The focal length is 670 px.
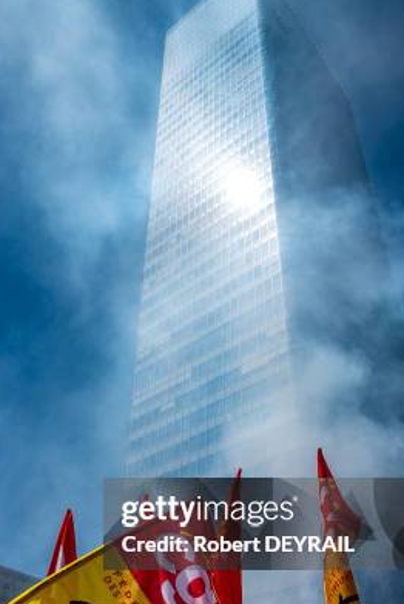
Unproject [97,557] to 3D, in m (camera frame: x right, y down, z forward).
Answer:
(-0.77, 1.89, 4.75)

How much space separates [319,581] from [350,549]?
2916 inches

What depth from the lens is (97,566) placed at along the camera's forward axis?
4.72 m

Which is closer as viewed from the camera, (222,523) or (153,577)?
(153,577)

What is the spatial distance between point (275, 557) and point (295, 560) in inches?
137

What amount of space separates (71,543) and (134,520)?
0.76m

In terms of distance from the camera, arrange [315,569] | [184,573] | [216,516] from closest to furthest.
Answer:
[184,573], [216,516], [315,569]

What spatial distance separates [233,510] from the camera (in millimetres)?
7311

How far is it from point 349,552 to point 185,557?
1478mm

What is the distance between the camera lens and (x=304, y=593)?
2738 inches

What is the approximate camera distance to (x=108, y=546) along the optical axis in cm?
496

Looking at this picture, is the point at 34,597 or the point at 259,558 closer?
the point at 34,597

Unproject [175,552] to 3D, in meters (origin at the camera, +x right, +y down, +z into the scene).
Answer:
(-0.23, 2.20, 5.65)

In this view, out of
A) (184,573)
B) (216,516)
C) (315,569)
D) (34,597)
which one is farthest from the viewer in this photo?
(315,569)

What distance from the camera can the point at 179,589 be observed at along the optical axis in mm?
5123

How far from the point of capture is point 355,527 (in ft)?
20.9

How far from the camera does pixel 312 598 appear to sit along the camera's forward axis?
225 feet

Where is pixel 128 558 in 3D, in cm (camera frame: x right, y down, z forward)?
(-58, 203, 509)

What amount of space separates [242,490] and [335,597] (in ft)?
238

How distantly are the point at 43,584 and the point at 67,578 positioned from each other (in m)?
0.20

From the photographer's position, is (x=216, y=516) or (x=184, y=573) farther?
(x=216, y=516)

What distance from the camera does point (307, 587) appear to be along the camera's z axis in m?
70.2

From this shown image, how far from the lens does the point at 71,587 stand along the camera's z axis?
4.51 metres
